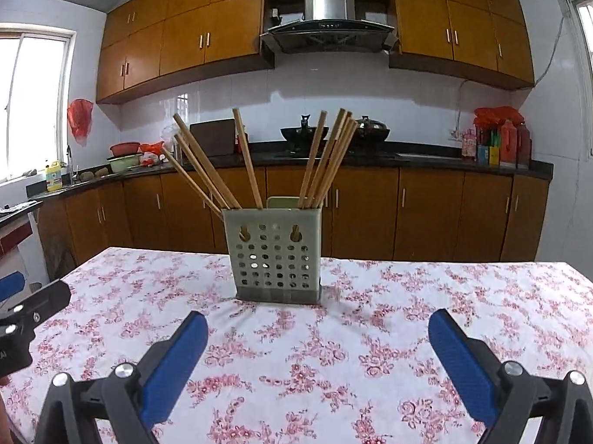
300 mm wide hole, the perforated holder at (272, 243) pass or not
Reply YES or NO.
YES
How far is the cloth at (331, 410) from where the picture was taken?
213 mm
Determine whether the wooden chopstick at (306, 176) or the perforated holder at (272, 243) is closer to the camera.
the wooden chopstick
